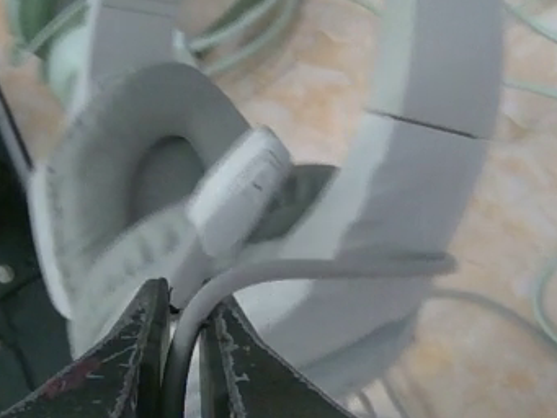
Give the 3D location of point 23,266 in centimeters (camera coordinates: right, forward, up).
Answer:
(-19.5, 52.3, -4.4)

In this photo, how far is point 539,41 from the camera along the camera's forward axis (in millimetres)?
482

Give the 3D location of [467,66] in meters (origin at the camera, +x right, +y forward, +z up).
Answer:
(0.041, 0.159, 0.031)

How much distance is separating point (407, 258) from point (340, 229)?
23 mm

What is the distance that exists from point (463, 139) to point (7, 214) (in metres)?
0.462

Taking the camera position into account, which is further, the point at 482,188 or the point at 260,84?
the point at 260,84

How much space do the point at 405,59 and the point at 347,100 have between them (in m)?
0.361

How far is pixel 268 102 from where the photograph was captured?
0.526 meters

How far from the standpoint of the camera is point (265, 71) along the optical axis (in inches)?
21.19

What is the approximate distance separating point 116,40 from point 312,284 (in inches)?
6.28

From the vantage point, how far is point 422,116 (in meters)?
0.154

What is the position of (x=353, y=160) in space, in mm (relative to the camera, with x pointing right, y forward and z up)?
(16, 156, 10)

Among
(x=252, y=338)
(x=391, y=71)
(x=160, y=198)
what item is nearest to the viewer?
(x=252, y=338)

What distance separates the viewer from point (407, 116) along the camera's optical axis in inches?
5.99

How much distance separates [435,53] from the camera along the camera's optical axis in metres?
0.153

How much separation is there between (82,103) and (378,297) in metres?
0.153

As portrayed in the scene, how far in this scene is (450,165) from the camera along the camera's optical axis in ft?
0.537

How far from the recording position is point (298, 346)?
0.174 m

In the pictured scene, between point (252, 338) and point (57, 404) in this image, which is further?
point (252, 338)

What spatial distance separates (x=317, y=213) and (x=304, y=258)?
1.1cm

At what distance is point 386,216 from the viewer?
0.520 ft

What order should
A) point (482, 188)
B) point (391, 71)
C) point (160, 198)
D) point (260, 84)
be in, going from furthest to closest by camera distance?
point (260, 84), point (482, 188), point (160, 198), point (391, 71)

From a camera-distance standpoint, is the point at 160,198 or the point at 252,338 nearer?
the point at 252,338
